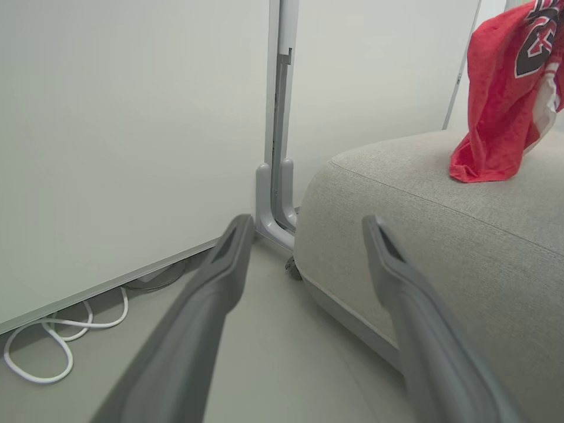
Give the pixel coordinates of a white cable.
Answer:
[59,346]

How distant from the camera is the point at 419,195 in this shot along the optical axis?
35.1cm

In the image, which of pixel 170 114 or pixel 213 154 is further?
pixel 213 154

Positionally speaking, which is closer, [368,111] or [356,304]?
[356,304]

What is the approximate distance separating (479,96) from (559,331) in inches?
10.70

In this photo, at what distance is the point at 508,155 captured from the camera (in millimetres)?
335

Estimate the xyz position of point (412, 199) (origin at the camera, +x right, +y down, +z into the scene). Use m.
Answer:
(0.168, -0.016, 0.354)

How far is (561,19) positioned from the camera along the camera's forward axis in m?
0.28

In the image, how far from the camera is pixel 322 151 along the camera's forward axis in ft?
2.75

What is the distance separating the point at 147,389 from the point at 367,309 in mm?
419

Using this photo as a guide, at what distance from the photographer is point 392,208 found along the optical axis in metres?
0.37

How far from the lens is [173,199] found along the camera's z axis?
589 millimetres

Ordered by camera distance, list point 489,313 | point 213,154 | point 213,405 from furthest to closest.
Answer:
1. point 213,154
2. point 213,405
3. point 489,313

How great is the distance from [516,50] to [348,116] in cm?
56.5

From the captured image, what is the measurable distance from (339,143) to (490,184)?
0.58 meters

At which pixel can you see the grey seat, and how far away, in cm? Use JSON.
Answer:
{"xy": [529, 234], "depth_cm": 26.8}

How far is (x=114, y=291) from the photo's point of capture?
0.65m

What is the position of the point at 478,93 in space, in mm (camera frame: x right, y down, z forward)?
(242, -147, 321)

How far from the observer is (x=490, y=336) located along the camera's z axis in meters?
0.29
